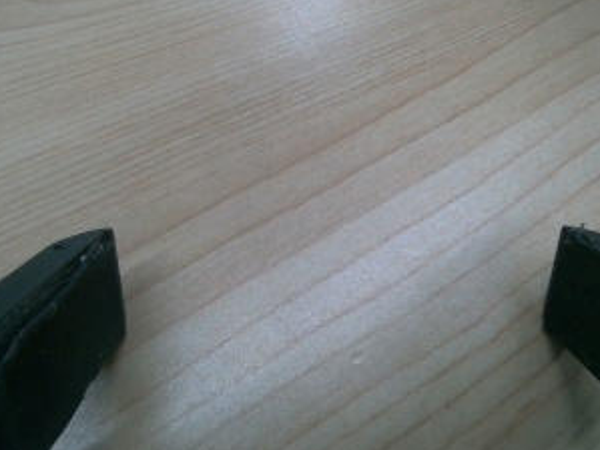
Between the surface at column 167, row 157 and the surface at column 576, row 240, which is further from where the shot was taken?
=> The surface at column 167, row 157.
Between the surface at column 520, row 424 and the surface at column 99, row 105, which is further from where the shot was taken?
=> The surface at column 99, row 105.
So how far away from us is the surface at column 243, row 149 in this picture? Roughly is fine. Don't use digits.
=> Five inches.
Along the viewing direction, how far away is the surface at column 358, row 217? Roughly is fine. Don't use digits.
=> Four inches.
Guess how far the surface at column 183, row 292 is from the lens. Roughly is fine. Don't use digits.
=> Four inches.
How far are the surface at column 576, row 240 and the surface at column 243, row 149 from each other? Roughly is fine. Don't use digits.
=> Three inches.
